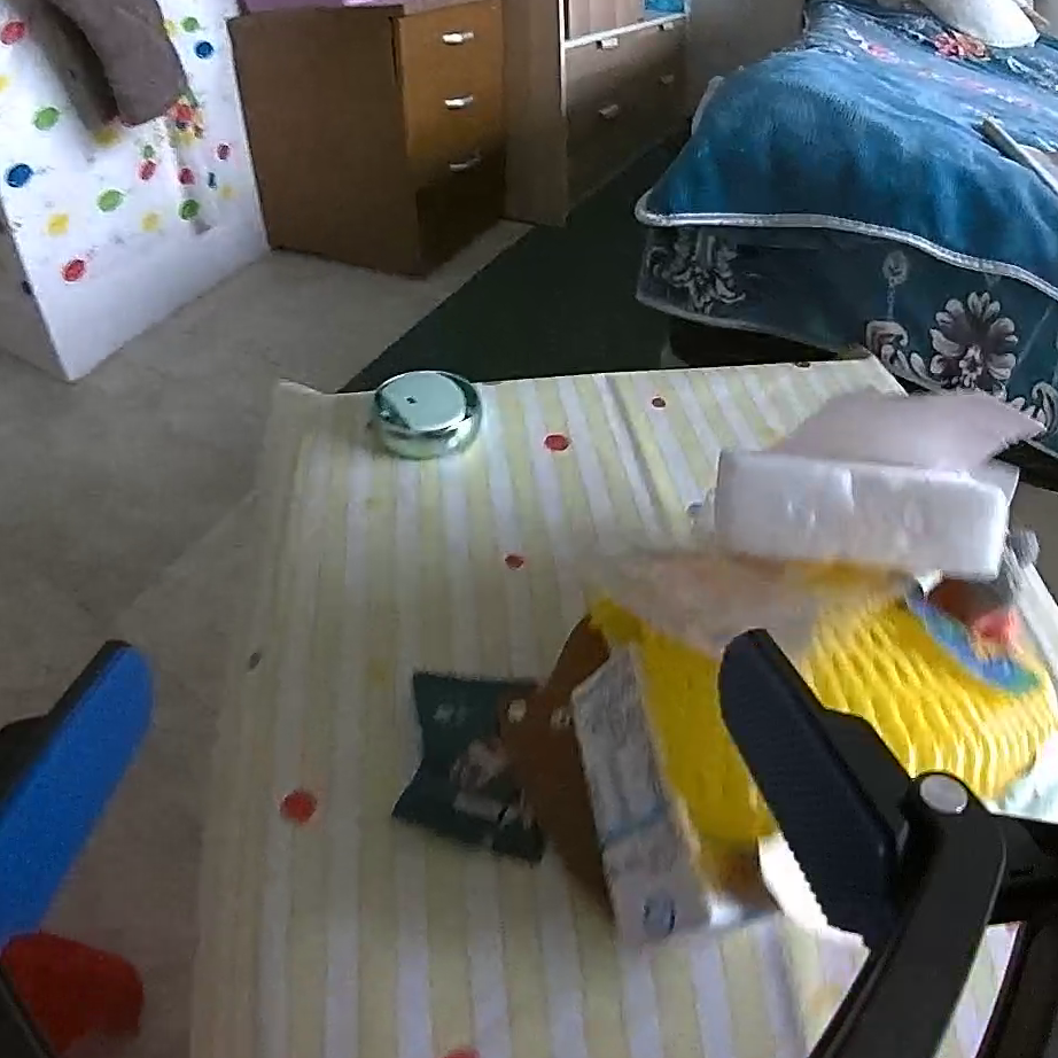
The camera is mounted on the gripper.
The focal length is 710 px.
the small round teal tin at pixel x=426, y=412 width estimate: 6.9 cm
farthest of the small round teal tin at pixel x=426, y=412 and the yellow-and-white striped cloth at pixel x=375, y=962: the small round teal tin
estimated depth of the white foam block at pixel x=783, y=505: 20.0 cm
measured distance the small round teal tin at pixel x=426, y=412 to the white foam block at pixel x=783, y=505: 25.4 cm
